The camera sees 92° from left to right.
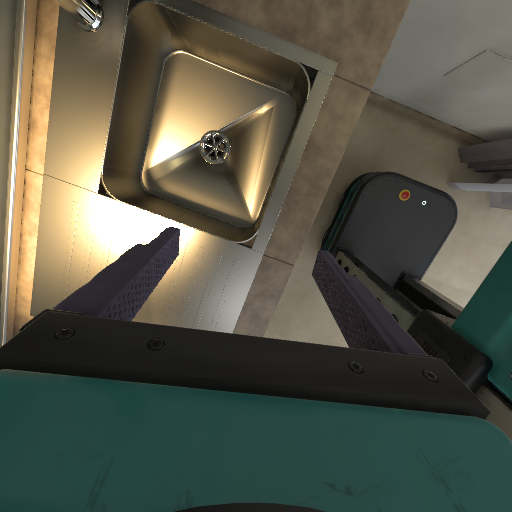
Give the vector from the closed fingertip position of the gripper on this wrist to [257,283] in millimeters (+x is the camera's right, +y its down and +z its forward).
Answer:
(10, 66, 354)

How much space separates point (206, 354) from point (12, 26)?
66.6cm

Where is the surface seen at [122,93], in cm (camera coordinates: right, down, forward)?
(-26.0, -31.6, 47.6)

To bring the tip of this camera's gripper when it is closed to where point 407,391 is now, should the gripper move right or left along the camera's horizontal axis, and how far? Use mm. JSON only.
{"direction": "right", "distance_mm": 48}

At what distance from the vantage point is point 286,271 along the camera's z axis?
1.807 feet

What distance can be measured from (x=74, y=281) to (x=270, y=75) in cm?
64.1

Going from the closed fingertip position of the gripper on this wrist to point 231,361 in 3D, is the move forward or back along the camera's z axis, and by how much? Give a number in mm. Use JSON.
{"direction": "back", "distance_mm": 141}

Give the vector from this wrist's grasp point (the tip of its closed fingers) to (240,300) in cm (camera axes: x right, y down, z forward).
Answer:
(-3.0, 10.7, 36.4)

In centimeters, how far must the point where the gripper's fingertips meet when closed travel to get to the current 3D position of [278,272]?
35.1

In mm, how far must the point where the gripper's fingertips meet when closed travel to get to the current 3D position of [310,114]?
375

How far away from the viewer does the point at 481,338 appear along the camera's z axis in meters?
0.42

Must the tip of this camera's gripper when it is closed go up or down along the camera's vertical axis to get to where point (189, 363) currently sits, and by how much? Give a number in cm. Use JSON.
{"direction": "down", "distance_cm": 3.1}

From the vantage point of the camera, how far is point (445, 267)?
4.805ft

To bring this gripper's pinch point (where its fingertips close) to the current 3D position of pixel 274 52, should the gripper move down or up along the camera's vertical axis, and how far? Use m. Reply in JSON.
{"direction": "up", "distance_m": 0.355}

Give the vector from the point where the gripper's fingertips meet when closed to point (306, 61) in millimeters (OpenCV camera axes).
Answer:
(95, -340, 223)

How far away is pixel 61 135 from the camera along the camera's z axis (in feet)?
1.58

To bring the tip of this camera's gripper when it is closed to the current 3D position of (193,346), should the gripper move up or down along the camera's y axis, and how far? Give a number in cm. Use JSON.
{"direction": "down", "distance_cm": 2.9}

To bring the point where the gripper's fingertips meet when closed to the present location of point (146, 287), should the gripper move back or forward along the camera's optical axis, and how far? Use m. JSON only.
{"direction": "back", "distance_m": 0.070}

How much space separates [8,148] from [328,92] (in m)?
0.62

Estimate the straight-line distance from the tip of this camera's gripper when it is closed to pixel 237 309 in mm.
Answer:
395
